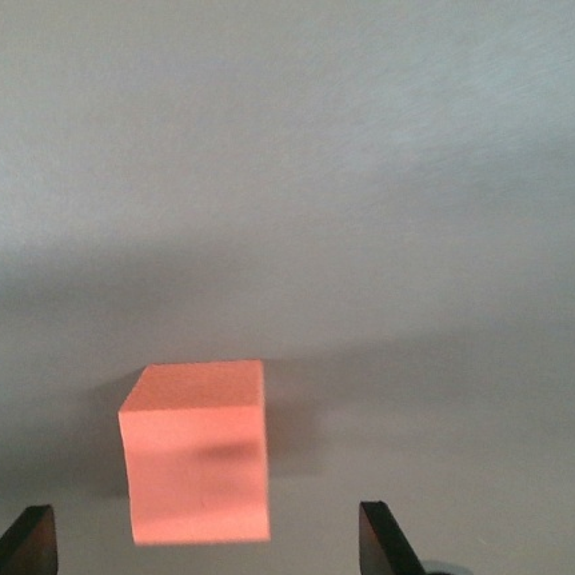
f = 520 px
Input: Distance, please: fingertips to the block @ column 196, row 452.
1: 0.018 metres 2: 0.034 metres
Output: 2
